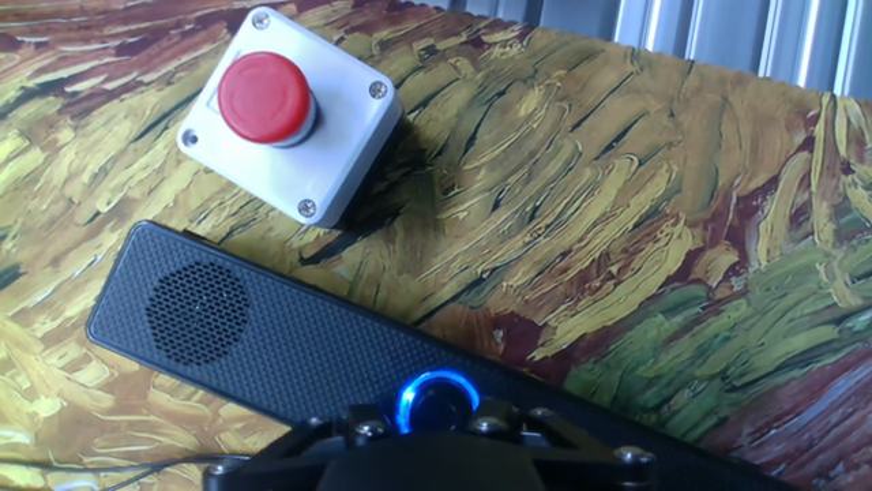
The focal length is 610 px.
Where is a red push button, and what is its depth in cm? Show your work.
Pixel: (265, 97)
Opposite edges: (218, 97), (309, 97)
Size in pixels = 309 - 218 = 91 px
True size ~ 3.3 cm
Depth = focal length * true size / size in pixels = 610 * 3.3 / 91 = 22.1 cm
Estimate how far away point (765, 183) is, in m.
0.314
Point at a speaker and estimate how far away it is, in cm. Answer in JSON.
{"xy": [213, 319], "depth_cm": 27.1}
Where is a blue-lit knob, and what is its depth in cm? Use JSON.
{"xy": [438, 404], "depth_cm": 25.7}
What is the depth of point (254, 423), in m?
0.320
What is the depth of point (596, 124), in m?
0.318
